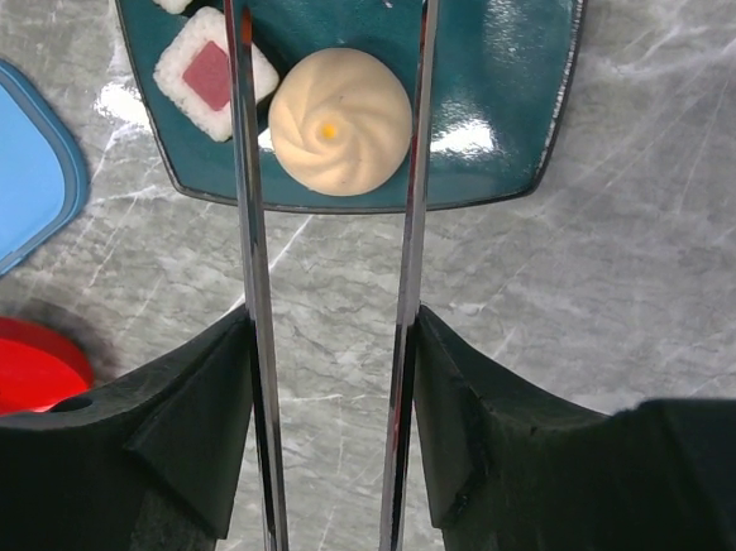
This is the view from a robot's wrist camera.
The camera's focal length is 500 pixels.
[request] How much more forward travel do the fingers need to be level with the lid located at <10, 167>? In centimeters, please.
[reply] 12.9 cm
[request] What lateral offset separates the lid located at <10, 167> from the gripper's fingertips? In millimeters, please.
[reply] 185 mm to the left
